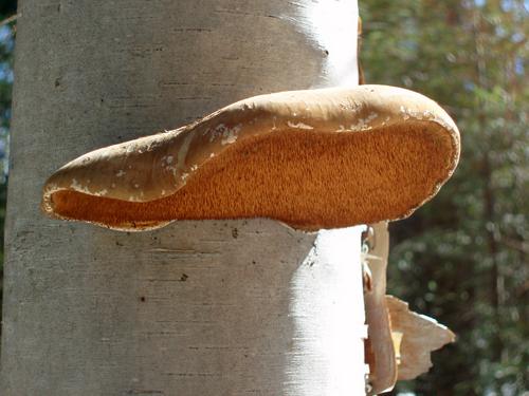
> Figure out the length of the mushroom cap at [271, 165]. Use cm. Number only.
18.0
